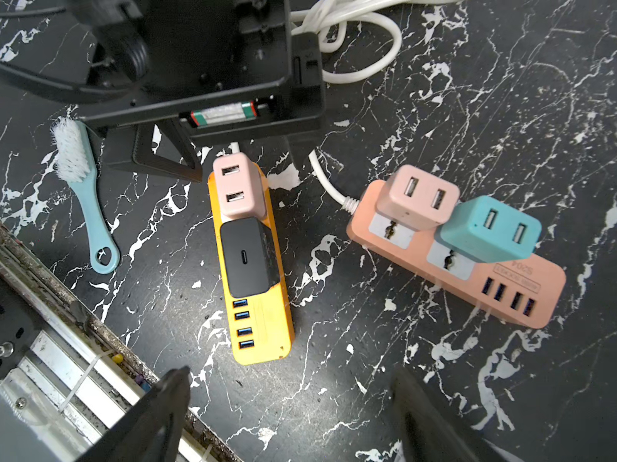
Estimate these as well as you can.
Query: What is the Euclidean distance between the pink plug at (239, 187) and the pink strip at (544, 276)? Measure in millimetres.
Result: 236
Query: I need the actual distance from the teal plug at (489, 228) to the orange strip at (263, 319), not the on-screen one. Measure in millimetres.
Result: 168
Query: Based on this photo, what's the distance between the black plug at (245, 256) and the surface at (575, 387)? Measure in millimetres.
Result: 287
Query: Please compute the straight-line distance between the surface at (553, 280) and the surface at (440, 121). Measure in millimetres.
Result: 153
Query: The pink strip at (544, 276) is how far from the camera? Measure in millimetres.
Result: 208
Query: What is the depth value of the surface at (371, 386)? Measure in millimetres.
Result: 230
Query: What distance is the teal plug at (489, 228) from the camera at? Measure in millimetres.
Result: 170
